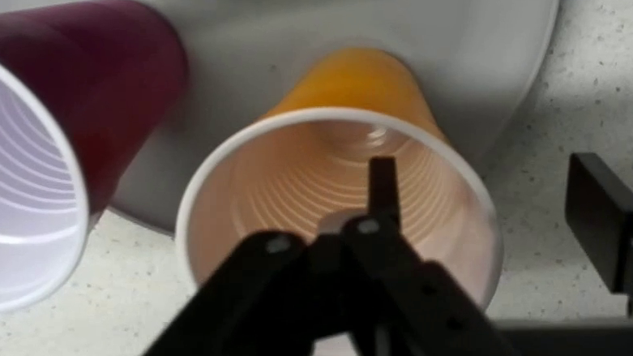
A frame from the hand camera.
[request] dist point (621, 238) to point (405, 48)? (in mm) No need to be exact.
[reply] 150
[request] Range to point (596, 285)? (in mm) No need to be exact.
[reply] 300
[request] How far away from the viewer does point (515, 222) sit? (in mm) No need to be exact.
[reply] 292
[request] How much distance separates the camera from point (605, 153)? (in mm) No need to be exact.
[reply] 269
[request] Say the depth of point (405, 48). (in mm) No need to be exact.
[reply] 257
[request] Please give distance of point (515, 222) from point (96, 332). (in mm) No need to be exact.
[reply] 241
[request] Does point (372, 229) or point (96, 332) sit farther from the camera?
[reply] point (96, 332)
